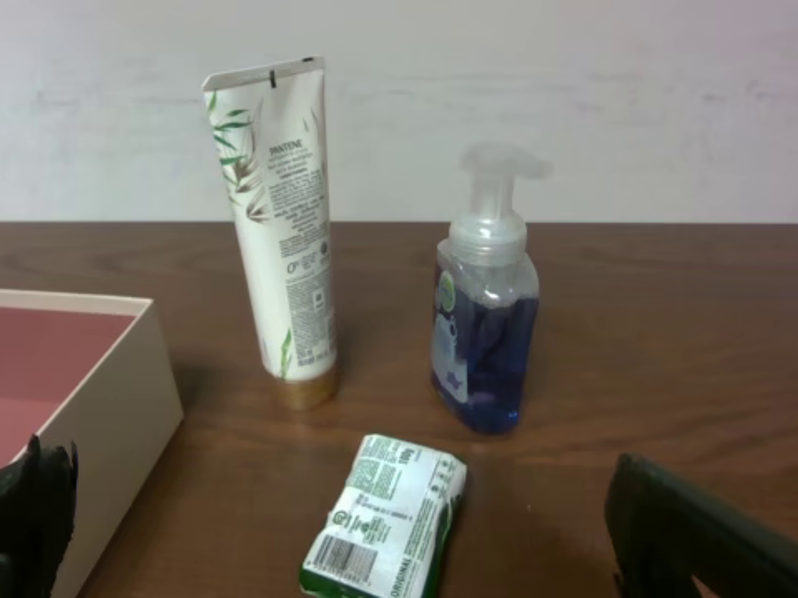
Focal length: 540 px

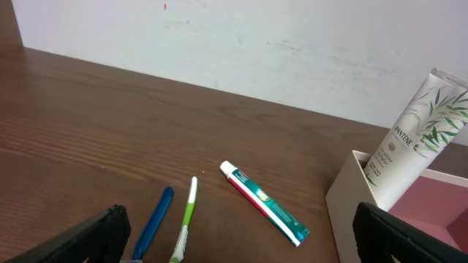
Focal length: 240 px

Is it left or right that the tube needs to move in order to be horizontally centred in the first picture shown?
right

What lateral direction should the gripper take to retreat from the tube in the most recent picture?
left

